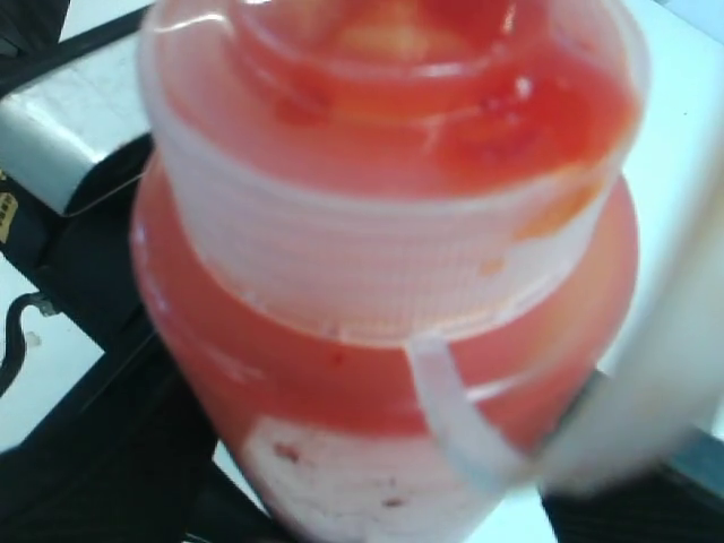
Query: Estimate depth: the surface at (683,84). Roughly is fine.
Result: 0.55 m
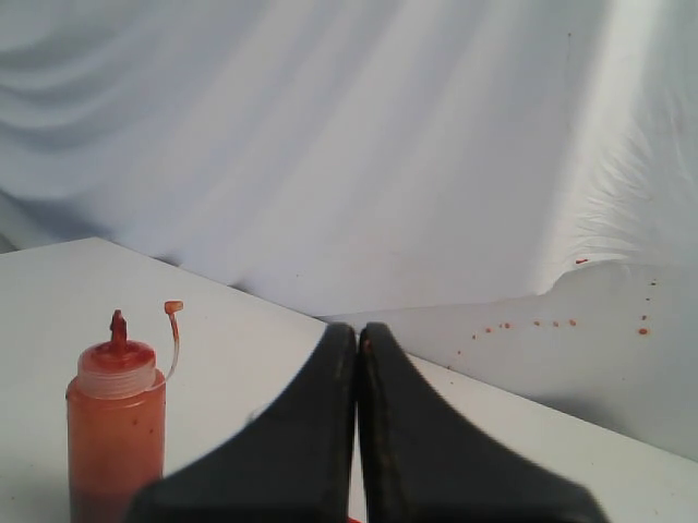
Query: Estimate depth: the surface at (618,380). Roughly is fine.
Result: 0.70 m
